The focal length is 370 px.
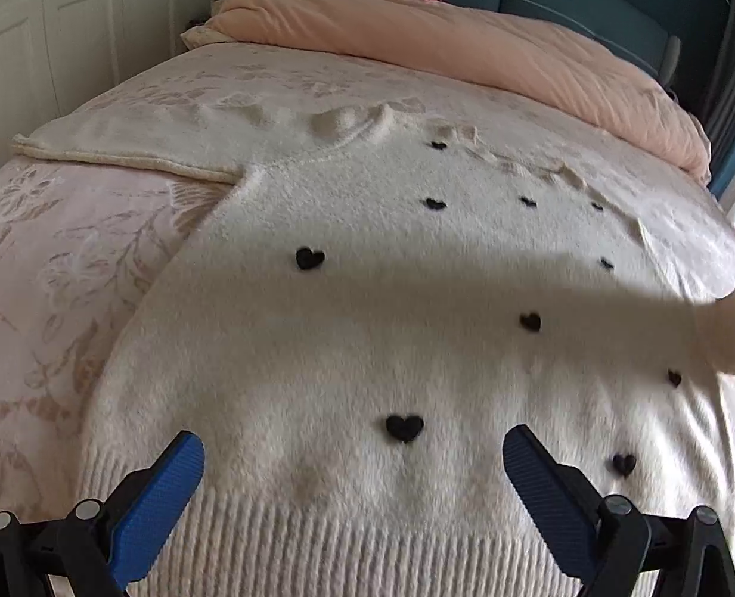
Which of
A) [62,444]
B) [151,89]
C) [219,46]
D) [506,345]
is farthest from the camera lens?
[219,46]

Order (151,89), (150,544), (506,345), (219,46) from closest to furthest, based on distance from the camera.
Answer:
(150,544) → (506,345) → (151,89) → (219,46)

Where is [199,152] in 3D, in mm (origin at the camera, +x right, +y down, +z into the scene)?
(-167, -151, 323)

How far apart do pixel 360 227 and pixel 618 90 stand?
1150 millimetres

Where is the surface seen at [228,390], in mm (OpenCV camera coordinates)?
(-69, 45, 169)

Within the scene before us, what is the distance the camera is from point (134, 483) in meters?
0.068

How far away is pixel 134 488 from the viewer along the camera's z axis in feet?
0.216

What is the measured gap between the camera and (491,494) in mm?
157

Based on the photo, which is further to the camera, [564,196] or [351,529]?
[564,196]

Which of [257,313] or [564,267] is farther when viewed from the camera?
[564,267]

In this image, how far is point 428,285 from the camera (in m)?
0.246

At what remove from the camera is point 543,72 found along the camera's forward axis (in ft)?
2.436

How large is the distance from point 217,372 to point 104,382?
0.064m

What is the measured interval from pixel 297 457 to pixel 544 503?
4.52 inches

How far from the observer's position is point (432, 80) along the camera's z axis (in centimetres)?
68.0

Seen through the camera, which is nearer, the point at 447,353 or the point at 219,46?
the point at 447,353

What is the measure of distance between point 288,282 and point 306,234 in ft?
0.162

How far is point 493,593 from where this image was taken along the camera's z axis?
12.2 cm

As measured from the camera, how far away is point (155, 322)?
185 mm

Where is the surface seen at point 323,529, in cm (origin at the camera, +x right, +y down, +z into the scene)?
(-1.8, 9.9, 13.4)

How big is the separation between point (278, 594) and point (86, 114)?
1.982 ft

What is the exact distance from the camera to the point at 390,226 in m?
0.283

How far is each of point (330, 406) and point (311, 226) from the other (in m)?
0.141
